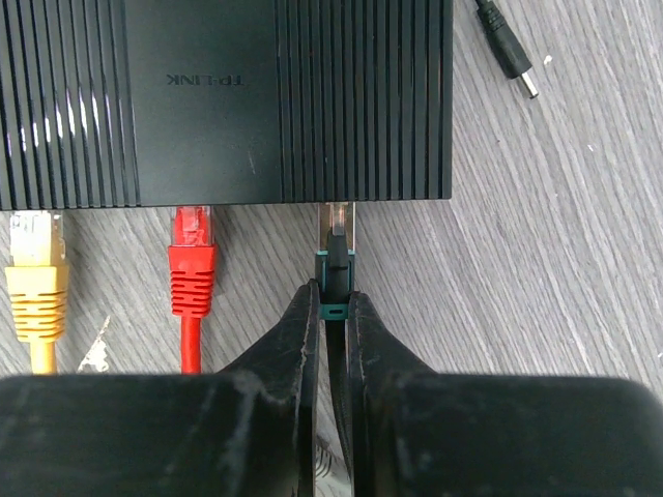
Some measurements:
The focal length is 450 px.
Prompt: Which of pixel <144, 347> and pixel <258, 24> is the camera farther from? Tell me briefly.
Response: Pixel <144, 347>.

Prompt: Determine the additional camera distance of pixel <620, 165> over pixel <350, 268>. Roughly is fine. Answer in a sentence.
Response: My estimate is 35 mm.

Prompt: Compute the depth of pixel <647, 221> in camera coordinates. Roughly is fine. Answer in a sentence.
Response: It's about 172 mm away.

